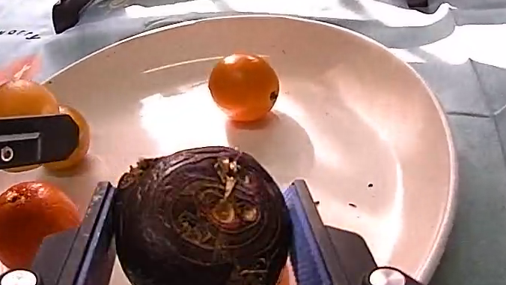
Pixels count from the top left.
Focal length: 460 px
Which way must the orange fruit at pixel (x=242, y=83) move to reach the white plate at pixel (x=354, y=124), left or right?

right

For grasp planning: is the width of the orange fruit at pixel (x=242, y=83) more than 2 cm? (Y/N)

Y

